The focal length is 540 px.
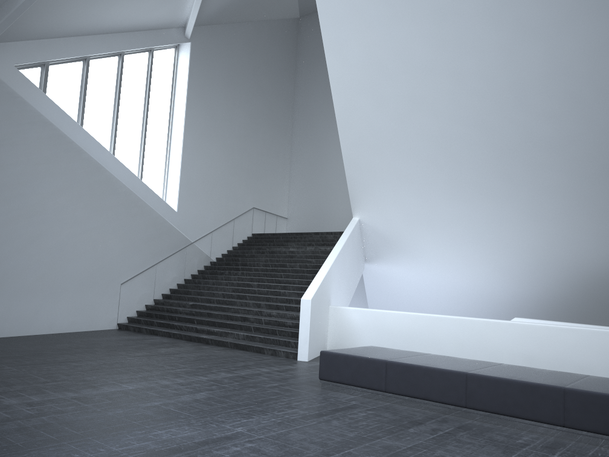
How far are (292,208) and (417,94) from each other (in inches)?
561

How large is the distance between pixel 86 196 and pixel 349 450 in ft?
37.2

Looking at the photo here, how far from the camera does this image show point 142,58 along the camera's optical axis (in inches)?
669

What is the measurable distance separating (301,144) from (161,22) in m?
10.5

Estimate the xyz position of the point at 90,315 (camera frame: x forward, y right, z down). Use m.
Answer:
(14.31, -5.72, 2.32)

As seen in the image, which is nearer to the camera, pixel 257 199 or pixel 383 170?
pixel 383 170

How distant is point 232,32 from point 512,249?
1360 cm

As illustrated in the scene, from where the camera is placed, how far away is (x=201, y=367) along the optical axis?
9.46 metres

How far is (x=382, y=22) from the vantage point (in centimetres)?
1096

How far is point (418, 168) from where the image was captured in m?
13.4

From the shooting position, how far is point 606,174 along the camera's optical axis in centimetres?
1028

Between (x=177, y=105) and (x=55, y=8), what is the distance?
649 cm

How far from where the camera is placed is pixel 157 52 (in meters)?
17.7

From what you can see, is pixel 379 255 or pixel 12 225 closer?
pixel 12 225

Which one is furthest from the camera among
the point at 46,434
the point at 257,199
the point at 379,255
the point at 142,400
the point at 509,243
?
the point at 257,199

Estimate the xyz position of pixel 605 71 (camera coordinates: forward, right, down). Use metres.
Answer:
(8.91, 5.01, -2.62)

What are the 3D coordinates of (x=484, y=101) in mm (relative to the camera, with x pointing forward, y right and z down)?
(10811, 3627, -2566)

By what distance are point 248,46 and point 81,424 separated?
62.4 feet

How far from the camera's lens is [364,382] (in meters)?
7.63

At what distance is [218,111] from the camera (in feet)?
65.6

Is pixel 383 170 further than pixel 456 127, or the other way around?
pixel 383 170

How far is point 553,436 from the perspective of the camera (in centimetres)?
607

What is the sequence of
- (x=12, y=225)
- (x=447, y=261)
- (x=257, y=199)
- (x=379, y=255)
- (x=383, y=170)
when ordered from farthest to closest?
(x=257, y=199), (x=379, y=255), (x=447, y=261), (x=383, y=170), (x=12, y=225)
